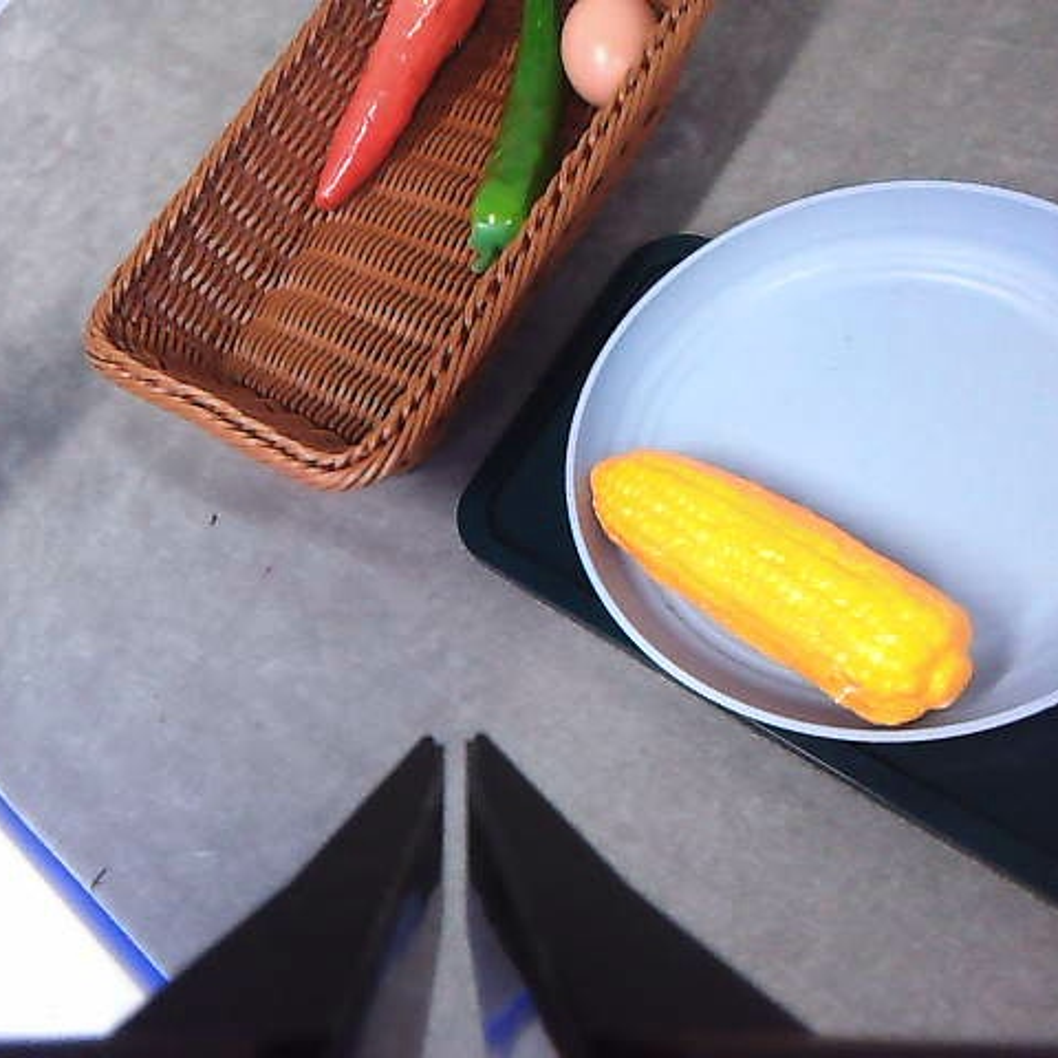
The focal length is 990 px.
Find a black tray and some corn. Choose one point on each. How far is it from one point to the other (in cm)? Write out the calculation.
Black tray: pixel (1028, 827), depth ≈ 28.1 cm
Corn: pixel (783, 580), depth ≈ 29.4 cm
Gap across the image ≈ 9.4 cm
Depth gap = 29.4 − 28.1 = 1.3 cm
Distance = √(gap across the image² + depth gap²) = √(9.4² + 1.3²) = 9.5 cm
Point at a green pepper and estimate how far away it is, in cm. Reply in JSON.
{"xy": [523, 144], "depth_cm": 42.5}
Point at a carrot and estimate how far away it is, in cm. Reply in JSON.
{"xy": [391, 98], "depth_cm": 46.8}
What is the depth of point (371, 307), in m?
0.457
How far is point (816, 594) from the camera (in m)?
0.287
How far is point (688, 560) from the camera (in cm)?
31.5
